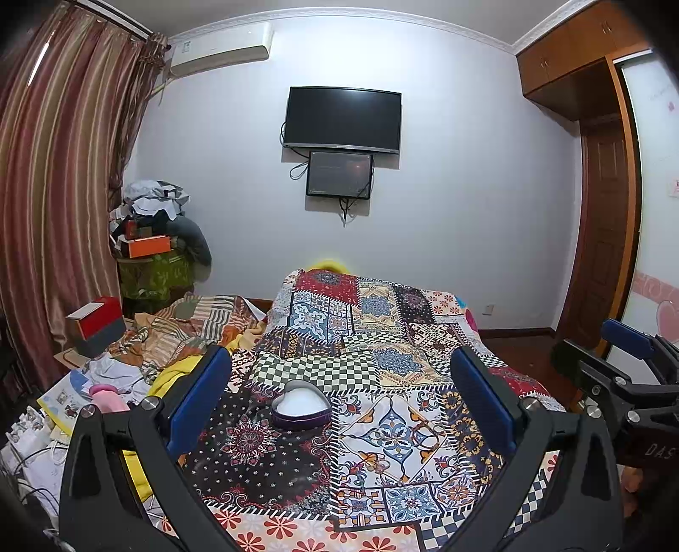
the heart-shaped tin at column 301, row 404 vs the patchwork bedspread at column 382, row 364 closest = the heart-shaped tin
range the patchwork bedspread at column 382, row 364 to the heart-shaped tin at column 301, row 404 = 0.21 m
measured depth of the spot at pixel column 435, row 468 = 0.29 m
estimated depth of the spot at pixel column 397, row 106 = 1.40 m
nearer of the spot at pixel column 388, row 128 and the spot at pixel column 199, row 259 = the spot at pixel column 388, row 128
the spot at pixel column 389, row 112 camera depth = 1.41 m
the spot at pixel column 360, row 123 camera distance = 1.44 m
